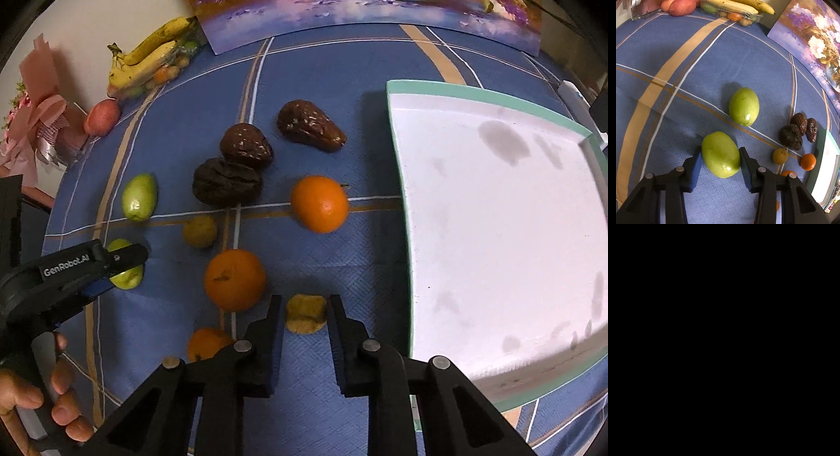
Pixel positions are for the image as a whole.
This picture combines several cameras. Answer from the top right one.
What depth does the camera see pixel (742, 72) at? I need it in cm. Answer in JSON.

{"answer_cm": 16.8}

What depth does the camera see pixel (638, 73) at? I need it in cm. Answer in JSON.

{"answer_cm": 11.5}

What depth does the camera see pixel (699, 115) at? I need it in cm. Answer in JSON.

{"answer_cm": 12.8}

What depth does the camera see pixel (698, 195) at? I need it in cm. Answer in JSON.

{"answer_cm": 9.8}

What depth does the camera see pixel (640, 153) at? I need it in cm. Answer in JSON.

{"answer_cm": 9.1}

